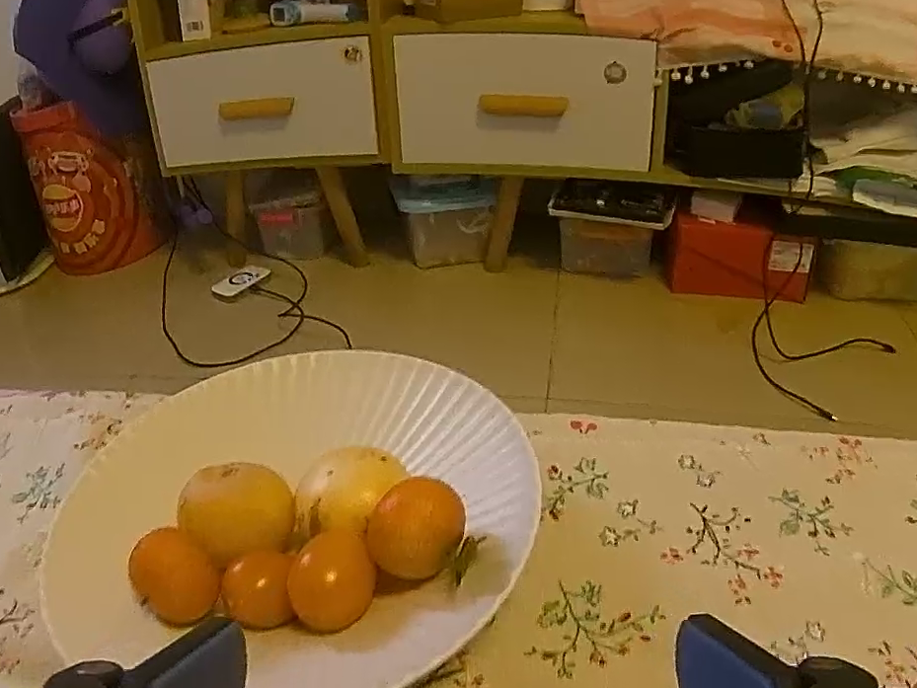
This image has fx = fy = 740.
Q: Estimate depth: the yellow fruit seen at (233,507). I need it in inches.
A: 11.2
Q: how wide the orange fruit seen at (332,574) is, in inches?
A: 1.3
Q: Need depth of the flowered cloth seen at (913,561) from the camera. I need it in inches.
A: 11.6
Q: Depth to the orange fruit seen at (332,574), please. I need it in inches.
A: 10.2
